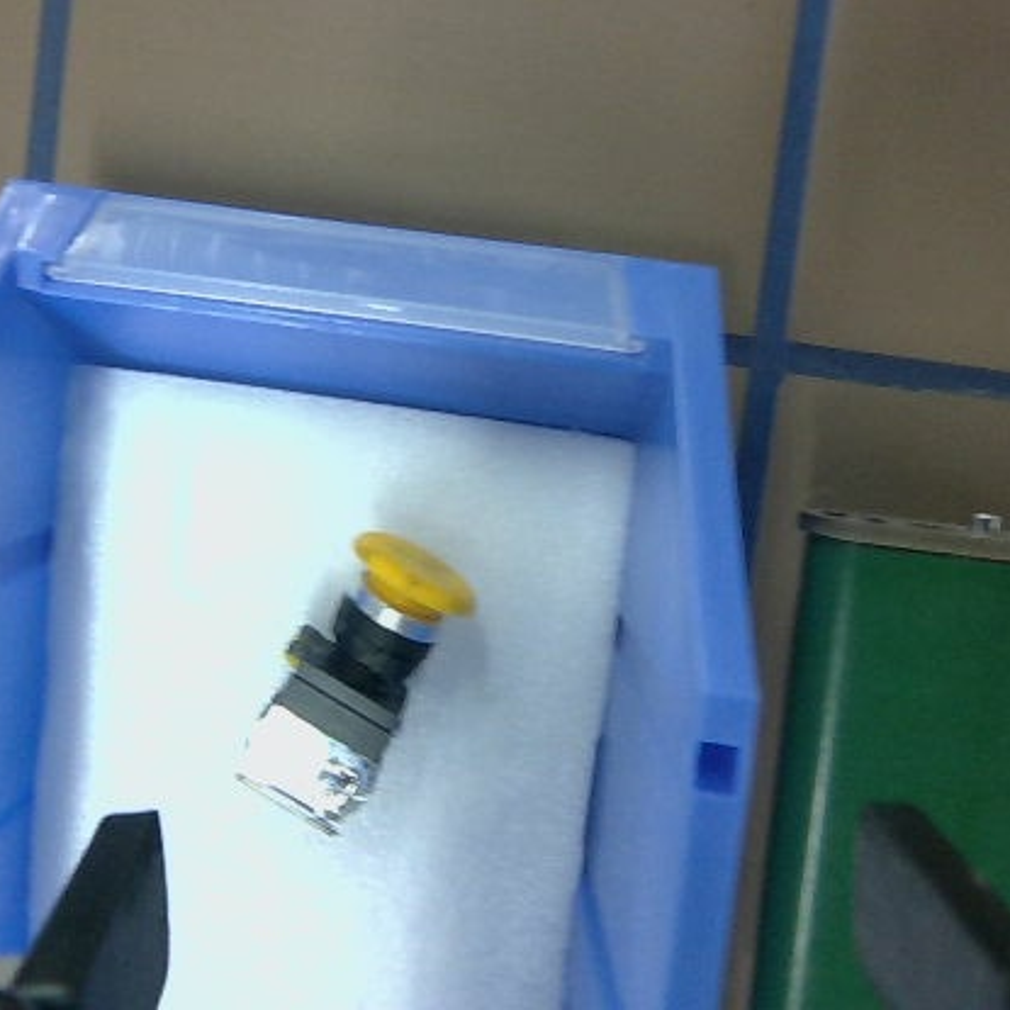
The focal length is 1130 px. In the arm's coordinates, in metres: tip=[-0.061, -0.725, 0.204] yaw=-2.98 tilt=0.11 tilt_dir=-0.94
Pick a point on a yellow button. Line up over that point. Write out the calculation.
Yellow button: pixel (410, 578)
Where the gripper would land: (490, 613)
Error right in the image ≈ -0.022 m
Error up in the image ≈ 0.016 m
Image right, in the arm's axes = (cos(yaw), sin(yaw)) = (cos(-2.98), sin(-2.98)) = (-0.987, -0.161)
Image up, in the arm's axes = (-sin(yaw), cos(yaw)) = (0.161, -0.987)
Move = error right × image right + error up × image up = -0.022 × (-0.987, -0.161) + 0.016 × (0.161, -0.987) = (0.024, -0.012) m
Target = tip + move = (-0.061, -0.725) + (0.024, -0.012) = (-0.037, -0.737) m
Length of the move = √(0.024² + (-0.012)²) = 0.027 m
Already lined up (within 0.02 m)? 0.027 ≥ 0.02, so no
